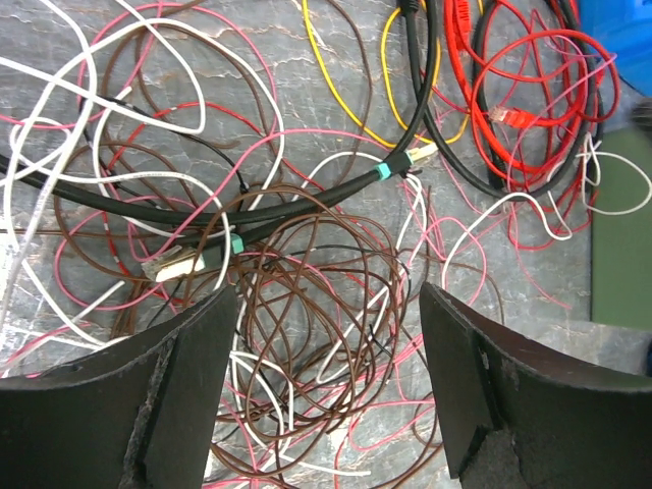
Query: Ranking the spot at [134, 329] and the spot at [199, 393] by distance from the camera, which comes out farther?
Result: The spot at [134, 329]
Query: What's the 3D distance the spot at [134, 329] to the spot at [272, 203] (inches)?
Result: 3.6 in
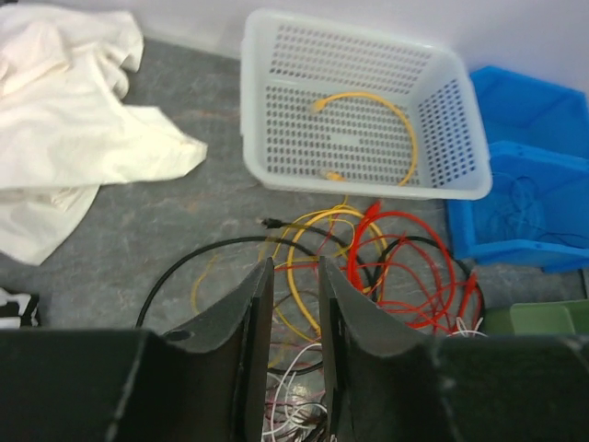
Query: Ranking the spot at [358, 168] and the spot at [510, 115] by distance from the camera, which comes out farther?
Result: The spot at [510, 115]
Query: What's the 3D distance the spot at [181, 273] to the spot at [351, 406] (inches)?
Result: 16.3 in
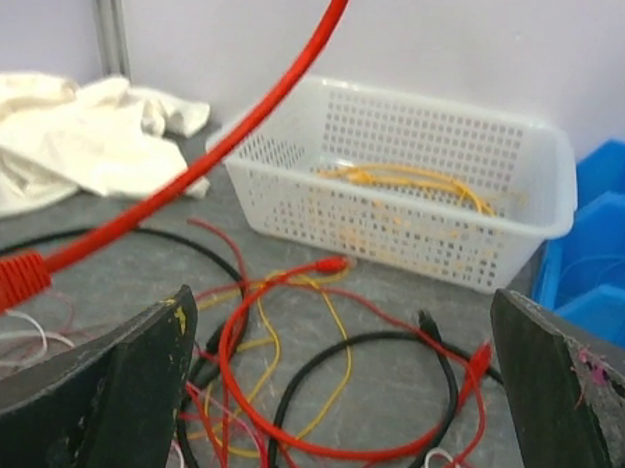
Query: Ranking the spot at [606, 213] and the spot at [20, 128] by distance from the camera, which comes out farther?
Result: The spot at [20, 128]
Query: What's the 3D distance the spot at [422, 293] to the spot at [141, 328] (inches)?
Result: 16.9 in
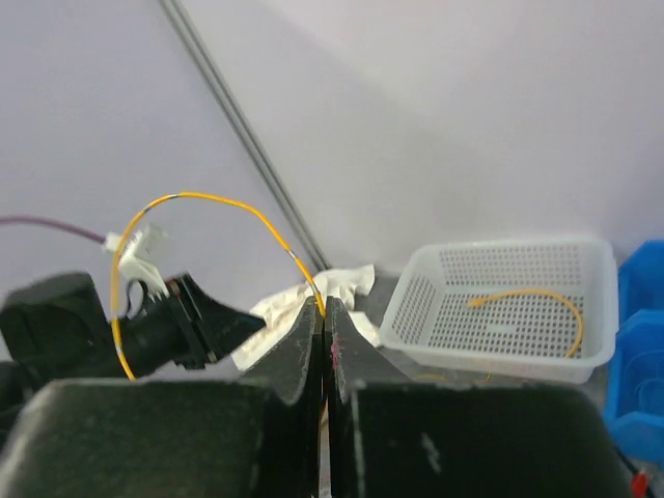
Query: Ranking the spot at [616, 325] and the spot at [171, 60] by distance from the camera, which comes out farther?
Result: The spot at [171, 60]
Query: What's the 3D distance the spot at [171, 60] to the spot at [287, 143] (inches)?
Result: 11.3 in
